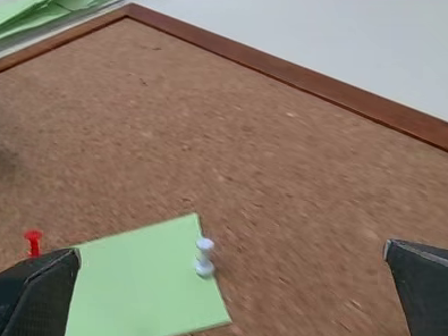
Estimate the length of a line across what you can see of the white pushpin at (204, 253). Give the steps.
Physical size ≈ 1.5 cm
Opposite edges: (204, 237), (204, 277)
Size in pixels = 277 − 237 = 40 px
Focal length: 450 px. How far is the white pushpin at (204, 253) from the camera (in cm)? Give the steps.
Distance = focal length × physical size ÷ size in pixels = 450 × 1.5 ÷ 40 = 16.9 cm
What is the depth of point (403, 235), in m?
0.165
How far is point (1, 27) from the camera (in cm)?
36.8
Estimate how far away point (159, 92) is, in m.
0.258
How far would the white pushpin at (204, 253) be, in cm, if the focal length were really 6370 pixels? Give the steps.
Distance = focal length × physical size ÷ size in pixels = 6370 × 1.5 ÷ 40 = 238.9 cm
